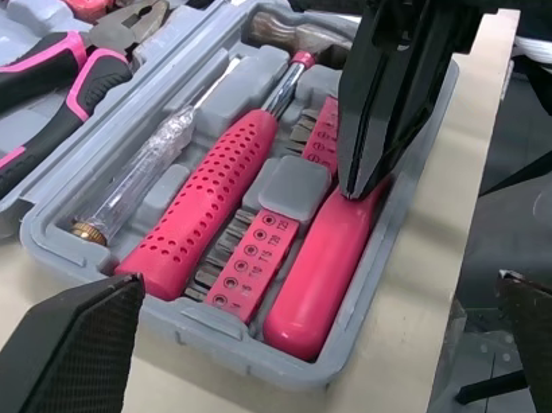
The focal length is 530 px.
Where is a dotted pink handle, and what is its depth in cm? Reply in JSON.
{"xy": [167, 257], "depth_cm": 17.9}
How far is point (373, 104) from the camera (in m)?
0.185
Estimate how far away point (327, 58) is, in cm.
27.1
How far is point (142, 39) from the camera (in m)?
0.257
